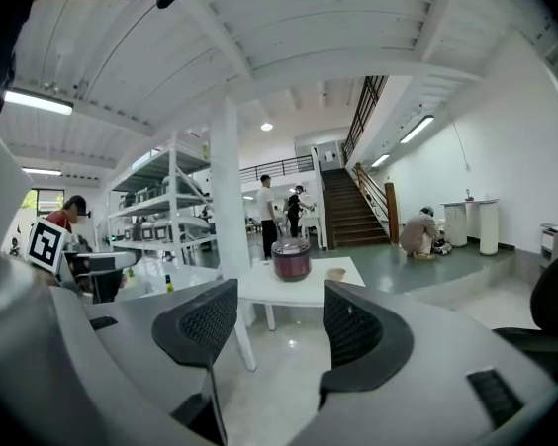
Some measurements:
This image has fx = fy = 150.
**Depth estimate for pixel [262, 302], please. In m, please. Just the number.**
0.782

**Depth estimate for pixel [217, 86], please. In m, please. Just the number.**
1.341

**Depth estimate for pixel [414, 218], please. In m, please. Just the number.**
1.755

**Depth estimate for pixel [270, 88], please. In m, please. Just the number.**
1.332

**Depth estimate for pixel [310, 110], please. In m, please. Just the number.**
6.527

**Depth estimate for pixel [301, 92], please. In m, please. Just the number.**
5.354

